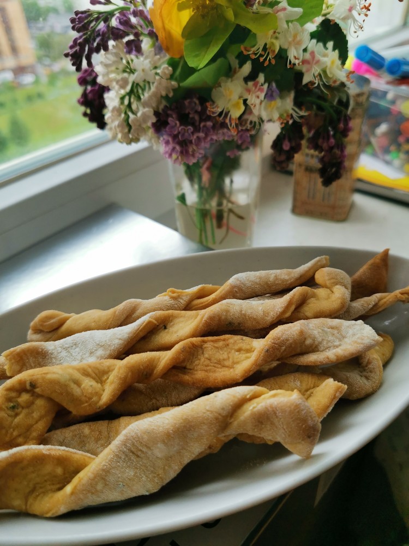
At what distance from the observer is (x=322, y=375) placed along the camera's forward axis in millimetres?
402

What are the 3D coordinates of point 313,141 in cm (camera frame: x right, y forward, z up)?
(13, 58, 16)

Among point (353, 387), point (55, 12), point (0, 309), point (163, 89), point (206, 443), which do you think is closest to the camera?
point (206, 443)

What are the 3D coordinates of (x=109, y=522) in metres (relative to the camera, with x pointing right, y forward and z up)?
(-0.07, 0.33, -0.17)

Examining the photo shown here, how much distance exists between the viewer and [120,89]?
1.74ft

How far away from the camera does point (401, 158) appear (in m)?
0.94

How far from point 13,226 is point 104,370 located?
428mm

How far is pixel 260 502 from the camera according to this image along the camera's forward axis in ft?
1.05

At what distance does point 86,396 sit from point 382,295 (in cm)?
31

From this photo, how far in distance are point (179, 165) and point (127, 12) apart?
181 mm

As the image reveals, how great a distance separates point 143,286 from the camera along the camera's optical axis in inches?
22.6

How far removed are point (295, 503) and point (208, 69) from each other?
0.45 meters

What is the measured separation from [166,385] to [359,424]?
162 mm

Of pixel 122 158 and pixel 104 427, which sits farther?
pixel 122 158

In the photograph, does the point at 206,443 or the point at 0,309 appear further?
the point at 0,309

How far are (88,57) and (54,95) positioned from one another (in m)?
0.42

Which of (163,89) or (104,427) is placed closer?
(104,427)

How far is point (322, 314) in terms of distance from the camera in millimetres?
447

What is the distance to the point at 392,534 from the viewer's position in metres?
0.50

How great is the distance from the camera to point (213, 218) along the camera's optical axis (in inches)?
27.6

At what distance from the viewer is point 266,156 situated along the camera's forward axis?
3.47ft

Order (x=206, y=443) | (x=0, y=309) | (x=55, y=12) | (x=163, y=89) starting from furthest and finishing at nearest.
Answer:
(x=55, y=12), (x=0, y=309), (x=163, y=89), (x=206, y=443)

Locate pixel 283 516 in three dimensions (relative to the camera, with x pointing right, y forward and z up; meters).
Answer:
(0.07, 0.45, -0.23)
